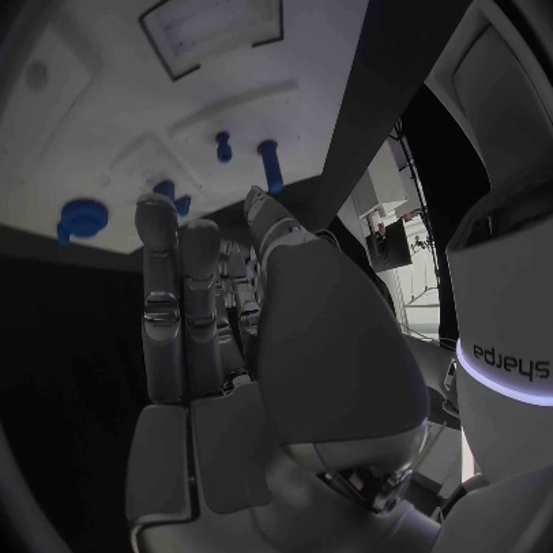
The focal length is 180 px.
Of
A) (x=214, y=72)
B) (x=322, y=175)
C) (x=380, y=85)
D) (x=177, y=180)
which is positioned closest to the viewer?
(x=214, y=72)

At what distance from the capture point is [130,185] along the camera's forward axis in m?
0.153

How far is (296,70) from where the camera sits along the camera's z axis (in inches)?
4.11

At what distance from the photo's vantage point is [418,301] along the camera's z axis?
9.979ft

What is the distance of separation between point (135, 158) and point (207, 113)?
77mm

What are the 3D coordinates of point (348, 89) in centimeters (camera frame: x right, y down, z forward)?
(6.6, -14.0, 12.9)

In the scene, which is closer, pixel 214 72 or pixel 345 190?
pixel 214 72

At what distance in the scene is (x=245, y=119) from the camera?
136 millimetres

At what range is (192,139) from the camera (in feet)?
0.453

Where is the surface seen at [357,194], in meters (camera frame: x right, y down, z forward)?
(0.746, -0.609, 1.534)

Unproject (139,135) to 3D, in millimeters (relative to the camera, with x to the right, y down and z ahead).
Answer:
(-114, -91, 110)

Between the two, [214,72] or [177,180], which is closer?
[214,72]

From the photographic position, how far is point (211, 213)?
0.292 m

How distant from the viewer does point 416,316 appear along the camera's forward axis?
10.292 feet

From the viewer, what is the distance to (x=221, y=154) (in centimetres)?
14.0

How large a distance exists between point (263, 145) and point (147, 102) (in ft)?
0.371

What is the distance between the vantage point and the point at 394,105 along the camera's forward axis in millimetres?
154

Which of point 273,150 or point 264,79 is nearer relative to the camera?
point 264,79

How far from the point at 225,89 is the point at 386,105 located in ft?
0.589

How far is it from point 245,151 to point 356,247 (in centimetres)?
143.1

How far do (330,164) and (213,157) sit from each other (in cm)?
17.9

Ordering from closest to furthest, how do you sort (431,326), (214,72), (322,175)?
1. (214,72)
2. (322,175)
3. (431,326)

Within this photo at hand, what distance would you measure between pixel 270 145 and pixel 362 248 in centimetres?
147.2
